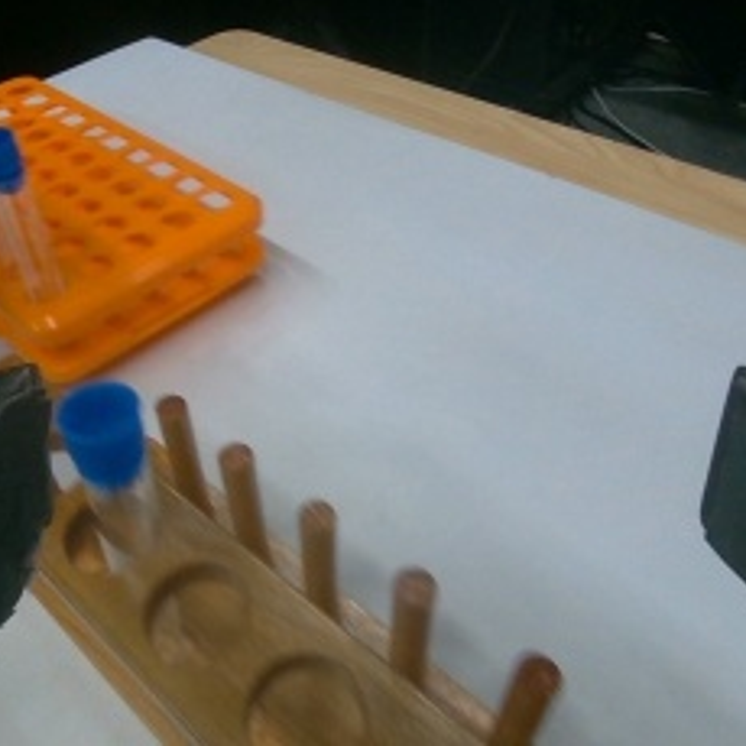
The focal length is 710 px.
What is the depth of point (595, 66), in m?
1.80
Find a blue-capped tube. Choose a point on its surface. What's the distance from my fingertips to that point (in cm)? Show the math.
Where the fingertips would meet: pixel (359, 397), depth: about 11.2 cm
Blue-capped tube: pixel (95, 413), depth: about 13.7 cm
Ahead = object depth - fingertip depth = 13.7 - 11.2 = 2.5 cm
Right of the fingertips: about -4.9 cm
Down from the fingertips: about 0.5 cm
Distance = sqrt(ahead^2 + right^2 + down^2) = sqrt(2.5^2 + (-4.9)^2 + 0.5^2) = 5.5 cm
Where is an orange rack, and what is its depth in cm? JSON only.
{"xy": [150, 218], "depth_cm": 32.8}
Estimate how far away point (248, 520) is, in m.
0.20
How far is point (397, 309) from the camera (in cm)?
34.0
